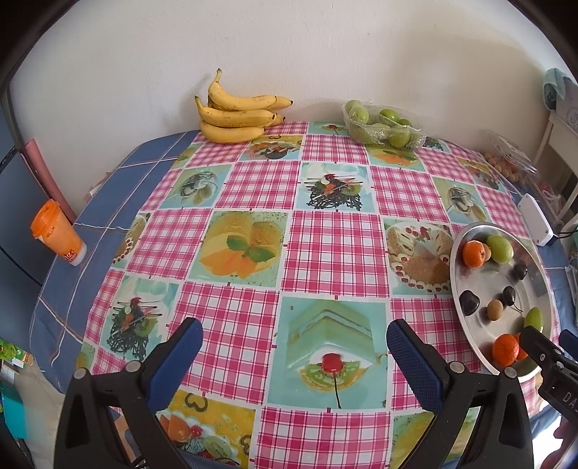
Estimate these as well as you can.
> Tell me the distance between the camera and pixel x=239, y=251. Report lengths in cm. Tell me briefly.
About 27.3 cm.
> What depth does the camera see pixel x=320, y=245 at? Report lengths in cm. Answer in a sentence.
It's about 27.0 cm away.
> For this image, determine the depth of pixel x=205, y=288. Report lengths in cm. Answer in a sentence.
Pixel x=205, y=288 sits about 24.6 cm away.
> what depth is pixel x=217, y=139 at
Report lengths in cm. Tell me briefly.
Approximately 43.0 cm.
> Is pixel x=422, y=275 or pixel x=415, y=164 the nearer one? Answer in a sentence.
Pixel x=422, y=275 is closest.
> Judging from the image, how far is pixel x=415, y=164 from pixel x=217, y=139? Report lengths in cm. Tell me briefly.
Best guess: 41.9 cm.
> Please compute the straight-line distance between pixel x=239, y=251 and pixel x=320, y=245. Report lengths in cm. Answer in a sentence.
I'd say 10.1 cm.
